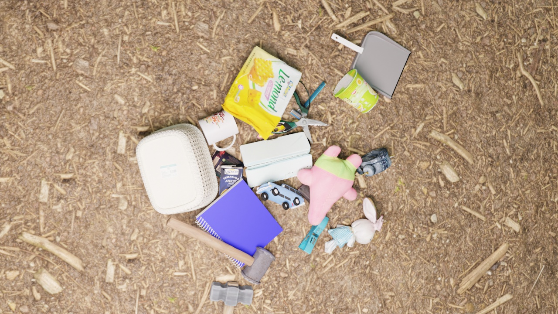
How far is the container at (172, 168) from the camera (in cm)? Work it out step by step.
Edges: (167, 126), (189, 211)
True size ≈ 23.3 cm
Size in pixels = sqrt((189 - 167)^2 + (211 - 126)^2) = 88 px
Focal length ≈ 400 px
Depth = focal length * true size / size in pixels = 400 * 23.3 / 88 = 105.9 cm
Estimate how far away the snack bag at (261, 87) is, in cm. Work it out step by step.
Edges: (280, 60), (244, 122)
True size ≈ 20.0 cm
Size in pixels = sqrt((280 - 244)^2 + (122 - 60)^2) = 72 px
Depth = focal length * true size / size in pixels = 400 * 20.0 / 72 = 111.1 cm
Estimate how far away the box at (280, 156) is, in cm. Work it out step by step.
Edges: (243, 164), (310, 149)
True size ≈ 19.7 cm
Size in pixels = sqrt((310 - 243)^2 + (164 - 149)^2) = 69 px
Depth = focal length * true size / size in pixels = 400 * 19.7 / 69 = 114.2 cm
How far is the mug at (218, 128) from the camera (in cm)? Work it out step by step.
Edges: (214, 114), (228, 149)
True size ≈ 10.6 cm
Size in pixels = sqrt((228 - 214)^2 + (149 - 114)^2) = 38 px
Depth = focal length * true size / size in pixels = 400 * 10.6 / 38 = 111.6 cm
